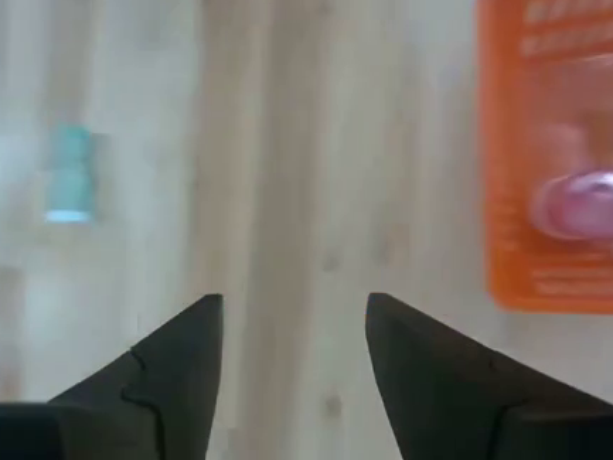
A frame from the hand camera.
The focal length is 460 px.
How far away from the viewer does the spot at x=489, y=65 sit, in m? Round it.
Around 0.18 meters.
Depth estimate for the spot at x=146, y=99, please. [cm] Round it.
28 centimeters or so.
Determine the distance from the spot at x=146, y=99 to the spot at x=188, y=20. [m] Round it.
My estimate is 0.05 meters.
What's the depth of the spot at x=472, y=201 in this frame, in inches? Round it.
I'd say 9 inches.
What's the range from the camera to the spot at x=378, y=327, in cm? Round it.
About 10 centimeters.
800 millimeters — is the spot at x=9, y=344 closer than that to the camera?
yes
